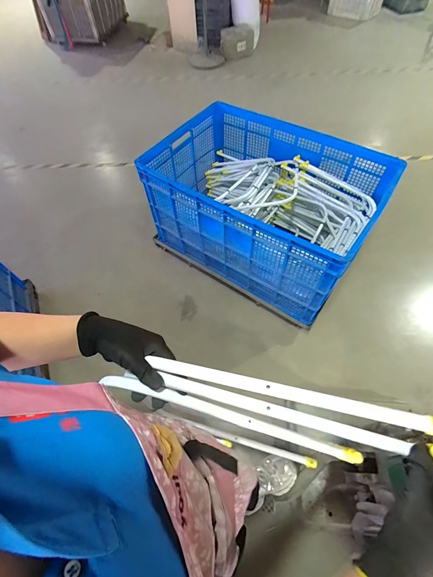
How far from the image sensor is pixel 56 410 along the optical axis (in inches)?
8.33

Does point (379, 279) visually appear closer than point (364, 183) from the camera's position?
No

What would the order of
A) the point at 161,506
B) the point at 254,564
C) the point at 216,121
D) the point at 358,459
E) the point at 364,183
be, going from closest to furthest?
the point at 161,506 → the point at 358,459 → the point at 254,564 → the point at 364,183 → the point at 216,121

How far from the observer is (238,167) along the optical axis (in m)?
1.768

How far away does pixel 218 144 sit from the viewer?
1.750 metres

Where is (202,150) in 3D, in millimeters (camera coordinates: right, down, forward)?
(-86, -824, 1672)

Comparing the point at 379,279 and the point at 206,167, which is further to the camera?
the point at 206,167

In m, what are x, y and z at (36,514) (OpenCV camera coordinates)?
(-0.102, 0.128, 0.159)

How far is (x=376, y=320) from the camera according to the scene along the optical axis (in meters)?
1.521

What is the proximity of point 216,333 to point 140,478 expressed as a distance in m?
1.470

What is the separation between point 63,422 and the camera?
0.204m

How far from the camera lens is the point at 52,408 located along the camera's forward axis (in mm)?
211

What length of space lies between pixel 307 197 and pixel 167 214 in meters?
0.760

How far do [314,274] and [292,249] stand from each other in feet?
0.476

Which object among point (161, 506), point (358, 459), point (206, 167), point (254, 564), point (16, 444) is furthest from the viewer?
point (206, 167)

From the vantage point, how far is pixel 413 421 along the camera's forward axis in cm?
32.3

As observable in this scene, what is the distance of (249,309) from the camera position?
1606 millimetres

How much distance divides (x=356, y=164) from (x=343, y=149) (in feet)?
0.334

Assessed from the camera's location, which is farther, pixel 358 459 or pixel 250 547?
pixel 250 547

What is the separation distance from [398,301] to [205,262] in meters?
1.084

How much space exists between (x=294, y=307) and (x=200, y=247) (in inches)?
23.40

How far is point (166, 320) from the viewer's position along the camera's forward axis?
5.233 ft

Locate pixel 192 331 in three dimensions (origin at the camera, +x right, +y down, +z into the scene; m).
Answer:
(-0.138, 0.250, 1.644)
